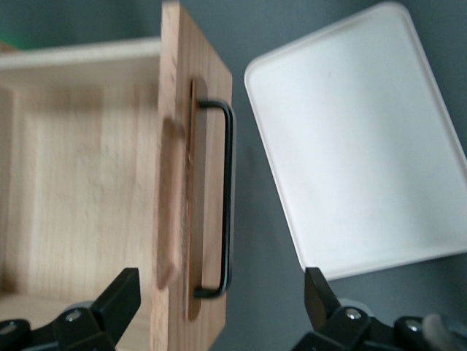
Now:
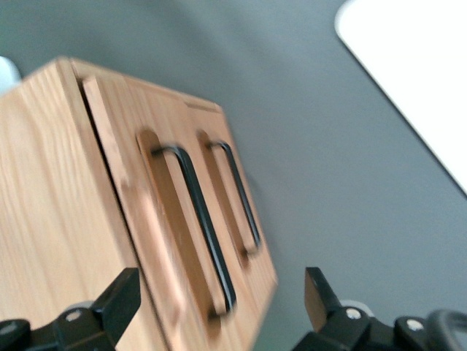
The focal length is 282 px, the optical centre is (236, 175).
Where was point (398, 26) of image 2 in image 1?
[292, 97]
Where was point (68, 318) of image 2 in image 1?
on the gripper
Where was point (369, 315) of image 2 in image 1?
on the gripper
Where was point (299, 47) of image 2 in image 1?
hidden
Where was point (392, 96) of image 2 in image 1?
[270, 154]
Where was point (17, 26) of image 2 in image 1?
out of view
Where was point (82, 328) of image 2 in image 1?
on the gripper
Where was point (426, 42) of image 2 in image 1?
[309, 118]
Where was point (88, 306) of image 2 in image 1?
on the gripper
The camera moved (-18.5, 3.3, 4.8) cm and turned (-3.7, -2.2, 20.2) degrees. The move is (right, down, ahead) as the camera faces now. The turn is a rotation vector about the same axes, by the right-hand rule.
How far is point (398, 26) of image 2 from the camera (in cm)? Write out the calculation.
Match in image 1: (292, 97)
Lens distortion: small
With the camera's turn undone = (292, 97) rotated by (3.7, 2.2, -20.2) degrees = (270, 60)
Disparity in x = 270 − 398 = -128 px
Pixels from centre = 270 − 236 = 34 px
Depth = (focal length × move right − pixels from centre × move ahead) ÷ disparity = (282 × (-18.5) − 34 × 4.8) ÷ (-128) = (-5217 − 163.2) ÷ (-128) = -5380.2 ÷ (-128) = 42.0 cm
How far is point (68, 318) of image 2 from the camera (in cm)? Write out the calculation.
Match in image 1: it moves with the camera, so can't triangulate
Estimated depth ≈ 9.5 cm
